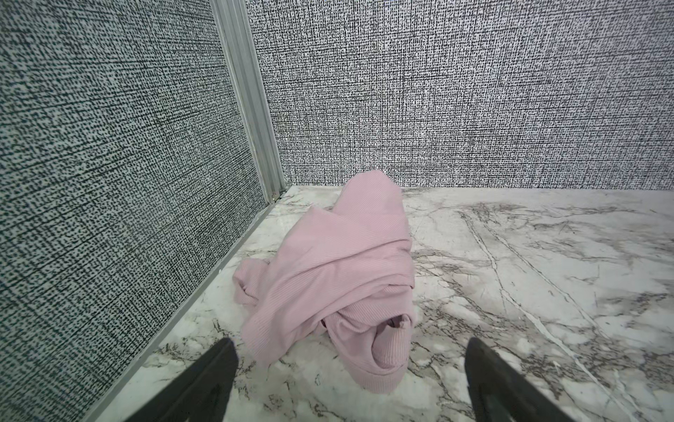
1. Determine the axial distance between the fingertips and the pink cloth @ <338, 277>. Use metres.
0.108 metres
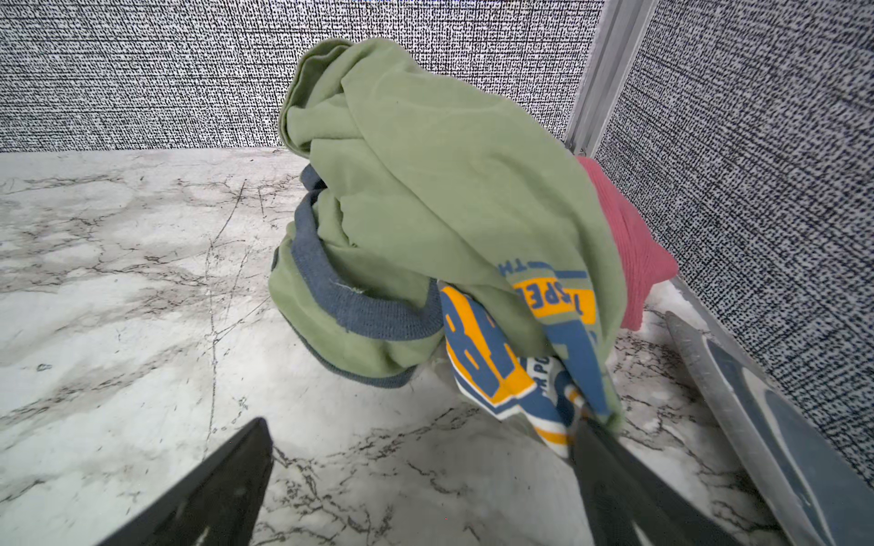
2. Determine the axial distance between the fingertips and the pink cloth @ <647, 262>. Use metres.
0.104 metres
